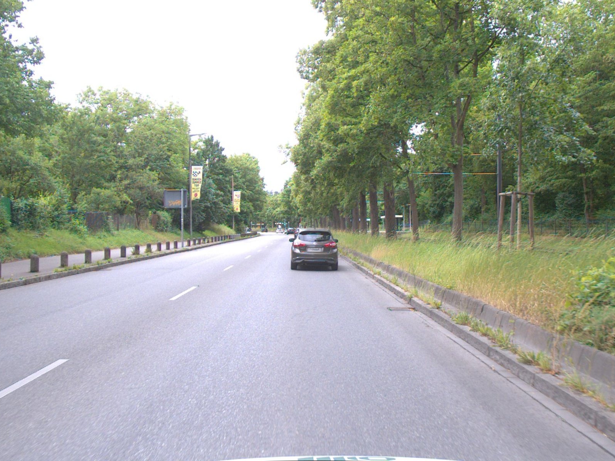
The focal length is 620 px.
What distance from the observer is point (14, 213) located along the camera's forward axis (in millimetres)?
30547

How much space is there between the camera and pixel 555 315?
7535mm

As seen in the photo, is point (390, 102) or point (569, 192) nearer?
point (390, 102)

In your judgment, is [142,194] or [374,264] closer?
[374,264]

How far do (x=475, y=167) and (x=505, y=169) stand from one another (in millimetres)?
2926

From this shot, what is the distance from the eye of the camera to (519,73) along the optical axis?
555 inches

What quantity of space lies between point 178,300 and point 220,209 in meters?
66.4

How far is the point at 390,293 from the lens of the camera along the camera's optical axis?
1496 centimetres

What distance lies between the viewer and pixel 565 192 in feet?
145

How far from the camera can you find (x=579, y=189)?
42.7 m

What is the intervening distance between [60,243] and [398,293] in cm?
2189

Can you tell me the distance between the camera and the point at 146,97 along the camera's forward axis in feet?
229

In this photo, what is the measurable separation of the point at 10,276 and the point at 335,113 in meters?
15.1

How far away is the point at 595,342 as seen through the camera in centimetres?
615

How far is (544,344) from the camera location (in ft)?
23.6

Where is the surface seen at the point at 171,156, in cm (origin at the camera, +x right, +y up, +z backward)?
(-1360, 709, -6229)

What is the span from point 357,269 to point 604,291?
16.9 m

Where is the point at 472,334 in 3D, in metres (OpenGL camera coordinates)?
(2.29, -1.38, -8.62)

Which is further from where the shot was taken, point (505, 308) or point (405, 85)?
point (405, 85)

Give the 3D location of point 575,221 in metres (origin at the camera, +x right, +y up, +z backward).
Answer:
(18.51, 0.61, -42.73)

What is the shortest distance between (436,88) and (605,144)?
21.7 m

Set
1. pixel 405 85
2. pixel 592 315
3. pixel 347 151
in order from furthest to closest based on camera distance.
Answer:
pixel 347 151 → pixel 405 85 → pixel 592 315

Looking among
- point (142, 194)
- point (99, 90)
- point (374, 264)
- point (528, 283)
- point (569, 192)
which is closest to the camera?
point (528, 283)
